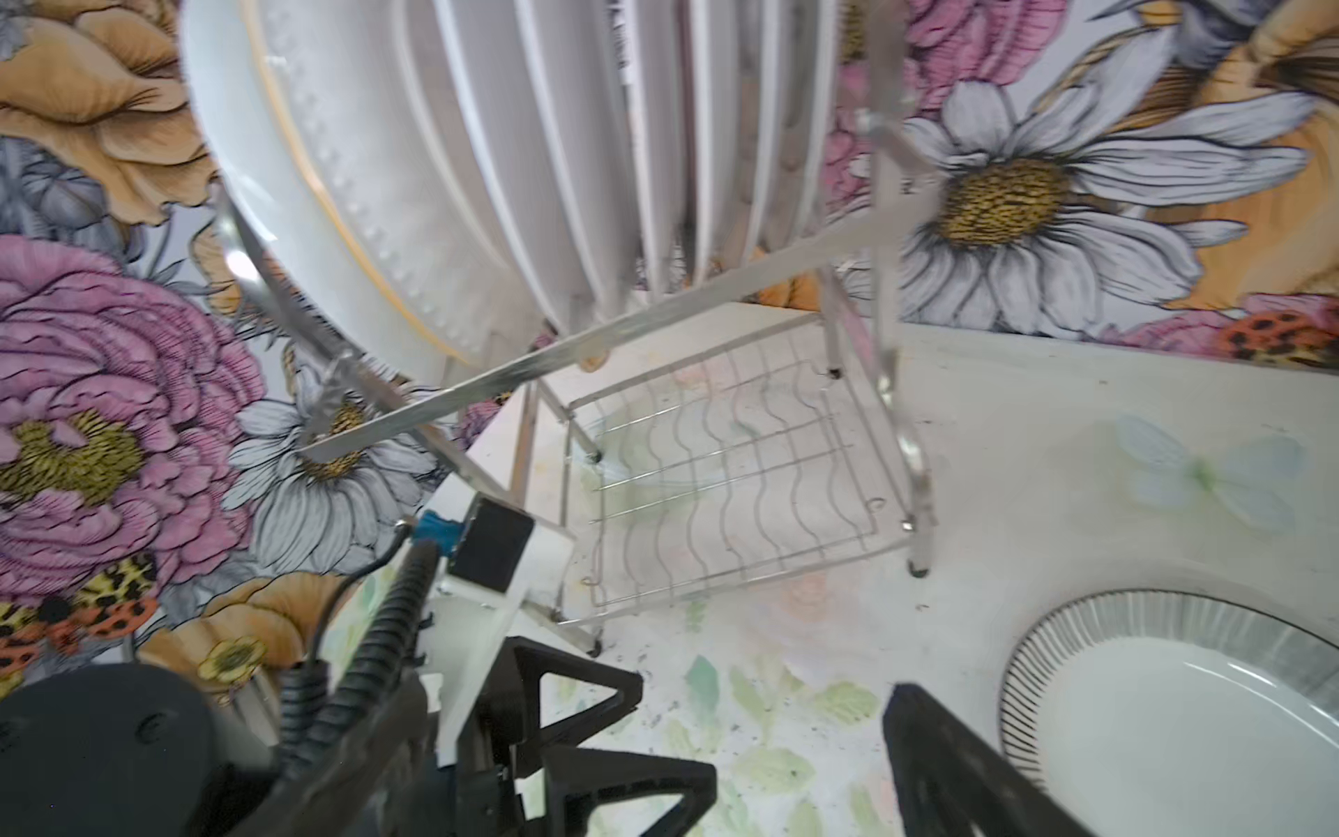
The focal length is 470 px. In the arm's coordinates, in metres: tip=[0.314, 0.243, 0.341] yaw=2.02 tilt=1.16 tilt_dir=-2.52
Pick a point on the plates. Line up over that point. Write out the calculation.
Plates: pixel (507, 183)
Spot straight below the gripper: (828, 799)
Error right in the picture ≈ -0.047 m
Error up in the picture ≈ 0.159 m
Picture right, in the arm's axes = (cos(yaw), sin(yaw)) = (cos(2.02), sin(2.02)) = (-0.434, 0.901)
Picture up, in the arm's axes = (-sin(yaw), cos(yaw)) = (-0.901, -0.434)
Move = error right * picture right + error up * picture up = -0.047 * (-0.434, 0.901) + 0.159 * (-0.901, -0.434) = (-0.123, -0.111) m
New position = tip + move = (0.314, 0.243) + (-0.123, -0.111) = (0.191, 0.132) m
Length of the move = sqrt((-0.123)^2 + (-0.111)^2) = 0.166 m
Lined up to begin with (within 0.02 m)? 0.166 >= 0.02, so no
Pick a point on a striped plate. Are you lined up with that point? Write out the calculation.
Striped plate: pixel (1173, 716)
Spot straight below the gripper: (828, 799)
Error right in the picture ≈ 0.223 m
Error up in the picture ≈ 0.041 m
Picture right, in the arm's axes = (cos(yaw), sin(yaw)) = (cos(2.02), sin(2.02)) = (-0.434, 0.901)
Picture up, in the arm's axes = (-sin(yaw), cos(yaw)) = (-0.901, -0.434)
Move = error right * picture right + error up * picture up = 0.223 * (-0.434, 0.901) + 0.041 * (-0.901, -0.434) = (-0.134, 0.183) m
New position = tip + move = (0.314, 0.243) + (-0.134, 0.183) = (0.180, 0.426) m
Length of the move = sqrt((-0.134)^2 + 0.183^2) = 0.227 m
Lined up (within 0.02 m)? 0.227 >= 0.02, so no
